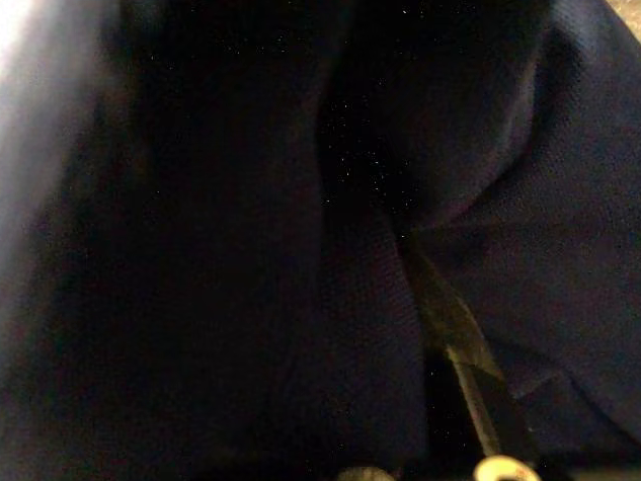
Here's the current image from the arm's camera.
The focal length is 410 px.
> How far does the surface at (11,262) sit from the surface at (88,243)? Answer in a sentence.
The distance is about 12 mm.
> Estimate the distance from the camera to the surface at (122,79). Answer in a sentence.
The surface at (122,79) sits about 72 mm away.
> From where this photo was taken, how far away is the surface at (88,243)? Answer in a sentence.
The camera is 70 mm from the surface at (88,243).
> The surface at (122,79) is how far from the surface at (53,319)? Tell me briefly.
Looks like 42 mm.
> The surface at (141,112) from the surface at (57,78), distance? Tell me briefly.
19 mm or so.
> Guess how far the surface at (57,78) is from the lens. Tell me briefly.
Estimated at 75 mm.
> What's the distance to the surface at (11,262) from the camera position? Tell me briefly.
68 mm, roughly.
